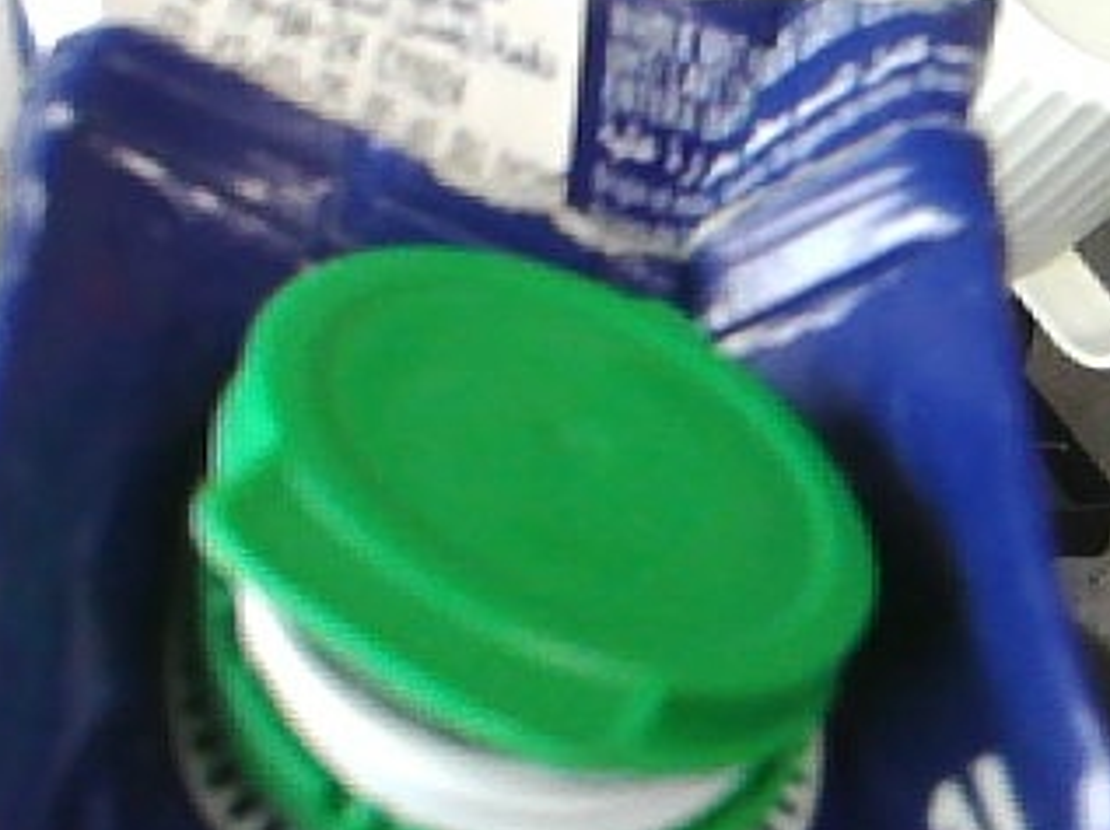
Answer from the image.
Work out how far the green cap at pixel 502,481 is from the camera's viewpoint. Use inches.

Depth: 3.1 inches.

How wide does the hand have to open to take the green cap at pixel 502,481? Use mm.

Just about 31 millimetres.

